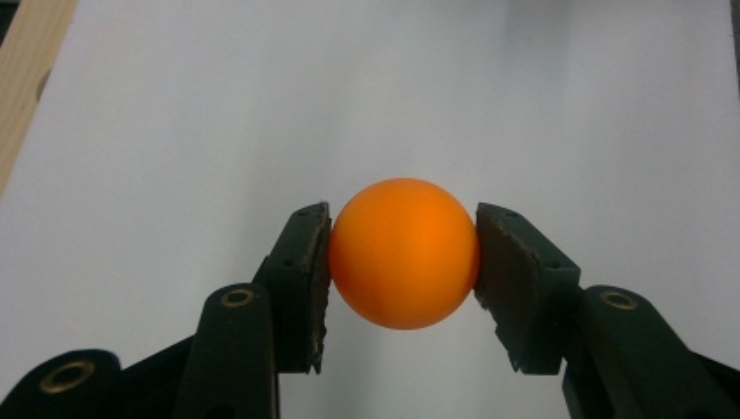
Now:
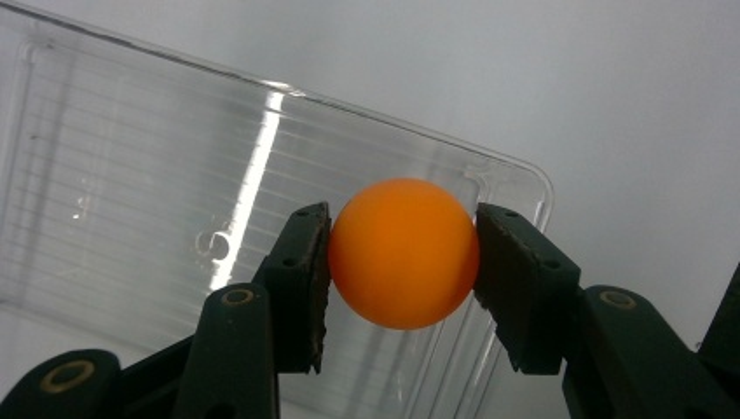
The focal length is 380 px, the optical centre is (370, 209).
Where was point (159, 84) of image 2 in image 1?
out of view
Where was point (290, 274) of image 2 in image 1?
on the gripper
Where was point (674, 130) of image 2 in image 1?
out of view
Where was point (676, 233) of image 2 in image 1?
out of view
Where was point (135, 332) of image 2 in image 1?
out of view
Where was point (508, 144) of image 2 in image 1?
out of view
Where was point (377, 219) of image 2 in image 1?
moved
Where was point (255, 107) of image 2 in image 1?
out of view
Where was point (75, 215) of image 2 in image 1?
out of view
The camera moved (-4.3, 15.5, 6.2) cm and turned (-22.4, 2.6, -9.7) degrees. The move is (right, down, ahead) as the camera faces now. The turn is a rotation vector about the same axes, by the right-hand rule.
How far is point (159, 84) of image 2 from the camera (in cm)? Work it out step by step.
Match in image 1: out of view, so can't triangulate
Estimated depth ≈ 19.8 cm
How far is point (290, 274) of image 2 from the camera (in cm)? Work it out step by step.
Match in image 1: it moves with the camera, so can't triangulate
Estimated depth ≈ 6.8 cm
